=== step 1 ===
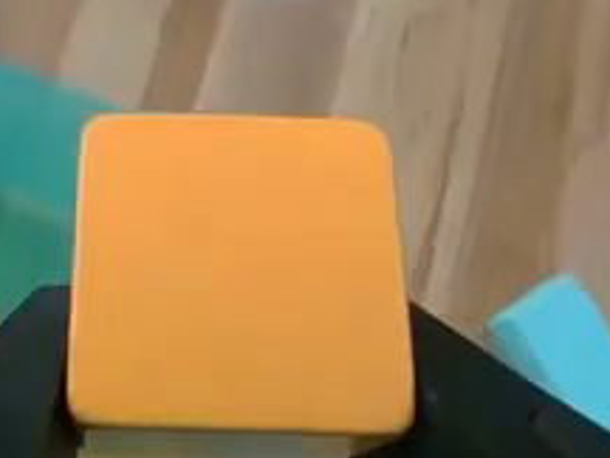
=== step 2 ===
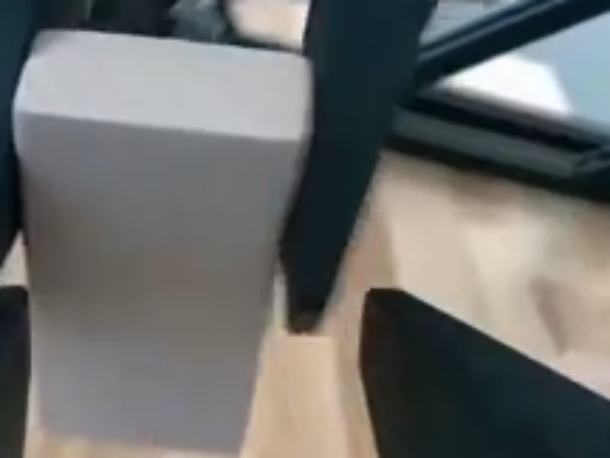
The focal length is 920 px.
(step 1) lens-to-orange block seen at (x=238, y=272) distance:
8.4 centimetres.
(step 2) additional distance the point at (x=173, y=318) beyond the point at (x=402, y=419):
2.5 centimetres.
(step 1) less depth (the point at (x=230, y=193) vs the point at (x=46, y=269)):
The point at (x=230, y=193).
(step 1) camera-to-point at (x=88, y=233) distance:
8.3 centimetres.
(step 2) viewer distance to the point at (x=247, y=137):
10.5 centimetres.
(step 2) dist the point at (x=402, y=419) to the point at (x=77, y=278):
4.5 centimetres.
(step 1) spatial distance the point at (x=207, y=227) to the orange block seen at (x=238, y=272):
0.5 centimetres.
